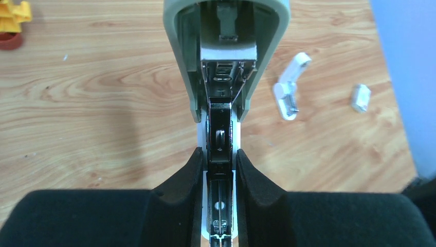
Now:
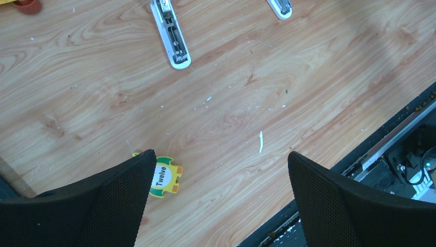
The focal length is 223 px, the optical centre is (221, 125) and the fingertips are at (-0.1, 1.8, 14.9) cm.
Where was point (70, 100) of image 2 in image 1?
[18, 173]
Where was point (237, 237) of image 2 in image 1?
out of view
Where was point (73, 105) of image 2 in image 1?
[19, 181]
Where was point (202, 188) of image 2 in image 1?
out of view
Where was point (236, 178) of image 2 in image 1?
out of view
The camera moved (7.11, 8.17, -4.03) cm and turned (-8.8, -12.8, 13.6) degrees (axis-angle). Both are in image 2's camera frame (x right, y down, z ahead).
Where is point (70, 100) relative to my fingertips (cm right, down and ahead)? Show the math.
Same point in image 1: (18, 173)
Lens distortion: small
Without the rotation = (18, 173) rotated by (8.8, 12.8, -13.6) degrees = (109, 167)
Disparity in y = 167 − 100 = 67 px
Pixels from centre = 167 − 125 = 42 px
Depth = (focal length × move down − pixels from centre × move ahead) ÷ disparity = (223 × 8.17 − 42 × (-4.03)) ÷ 67 = (1821.91 − (-169.26)) ÷ 67 = 1991.17 ÷ 67 = 29.7 cm
Right of the camera ≈ -20.4 cm
Down from the camera ≈ -3.4 cm
From the fingertips = (right, down, depth) − fingertips = (-20.4, -3.4, 29.7) − (-0.1, 1.8, 14.9) = (-20.3, -5.2, 14.8) cm
Between the fingers? no
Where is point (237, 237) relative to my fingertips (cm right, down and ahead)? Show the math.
Same point in image 1: out of view, so can't triangulate
Depth by eye ≈ 33.7 cm
Right of the camera = (x − centre x) × depth ÷ focal length = (237 − 221) × 33.7 ÷ 223 = 2.4 cm
Down from the camera = (y − centre y) × depth ÷ focal length = (237 − 125) × 33.7 ÷ 223 = 16.9 cm
From the fingertips = (right, down, depth) − fingertips = (2.4, 16.9, 33.7) − (-0.1, 1.8, 14.9) = (2.5, 15.1, 18.8) cm
Between the fingers? no
